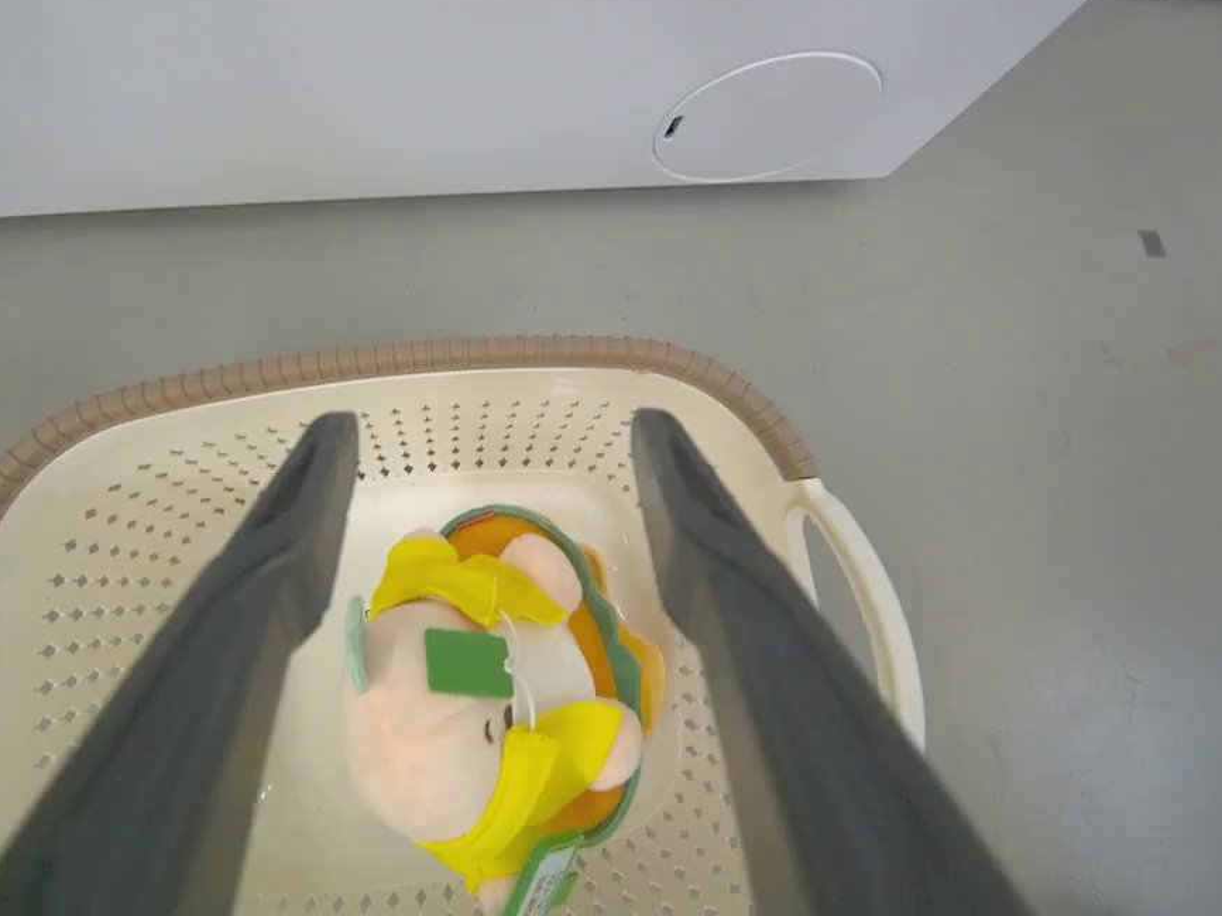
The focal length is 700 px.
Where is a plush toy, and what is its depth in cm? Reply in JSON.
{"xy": [494, 734], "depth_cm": 21.9}
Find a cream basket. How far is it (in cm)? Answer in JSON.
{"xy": [99, 515], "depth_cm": 27.9}
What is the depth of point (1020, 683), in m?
0.386
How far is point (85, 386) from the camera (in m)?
0.391
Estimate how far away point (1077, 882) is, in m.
0.360
